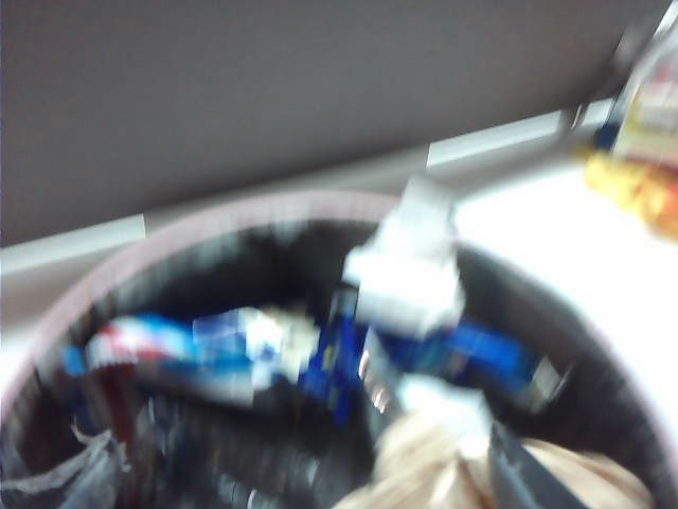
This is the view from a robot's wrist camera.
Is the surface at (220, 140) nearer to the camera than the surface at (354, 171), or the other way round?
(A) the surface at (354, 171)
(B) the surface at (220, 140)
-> (B) the surface at (220, 140)
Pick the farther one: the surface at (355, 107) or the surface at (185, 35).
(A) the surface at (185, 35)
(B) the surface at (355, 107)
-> (B) the surface at (355, 107)
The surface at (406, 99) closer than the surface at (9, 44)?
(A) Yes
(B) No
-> (B) No
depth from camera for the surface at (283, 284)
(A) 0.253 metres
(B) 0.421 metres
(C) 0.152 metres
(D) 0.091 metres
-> (A) 0.253 metres
